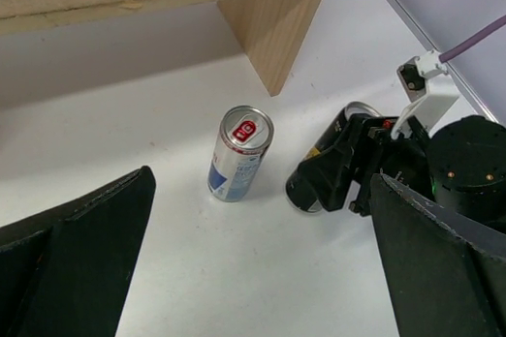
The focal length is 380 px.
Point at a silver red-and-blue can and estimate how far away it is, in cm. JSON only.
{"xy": [245, 128], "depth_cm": 36.5}
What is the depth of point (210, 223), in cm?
44.6
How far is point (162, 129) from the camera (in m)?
0.49
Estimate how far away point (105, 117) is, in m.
0.48
